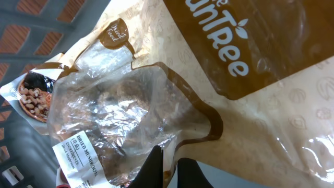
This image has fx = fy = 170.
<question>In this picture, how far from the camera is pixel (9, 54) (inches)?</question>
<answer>4.5</answer>
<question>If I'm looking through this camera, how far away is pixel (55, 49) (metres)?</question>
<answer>0.138</answer>
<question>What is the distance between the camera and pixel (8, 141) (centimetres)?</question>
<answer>19.2</answer>
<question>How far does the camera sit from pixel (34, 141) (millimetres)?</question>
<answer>198</answer>
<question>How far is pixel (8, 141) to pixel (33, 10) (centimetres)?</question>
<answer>17.2</answer>
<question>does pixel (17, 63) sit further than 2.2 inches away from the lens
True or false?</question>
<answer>true</answer>
